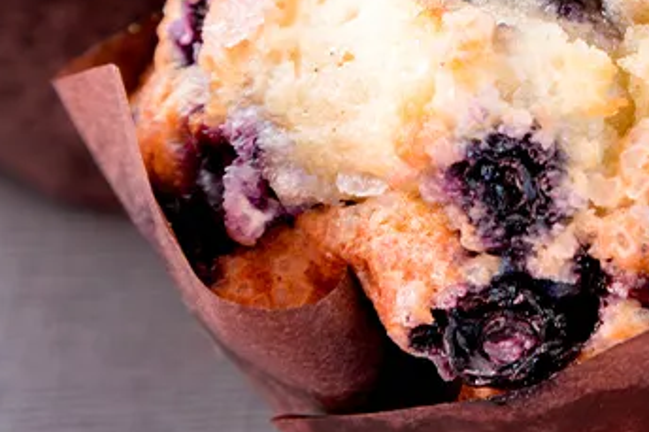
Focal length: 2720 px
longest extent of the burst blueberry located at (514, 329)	15 mm
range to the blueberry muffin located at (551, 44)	225 mm
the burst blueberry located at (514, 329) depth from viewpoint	220 mm
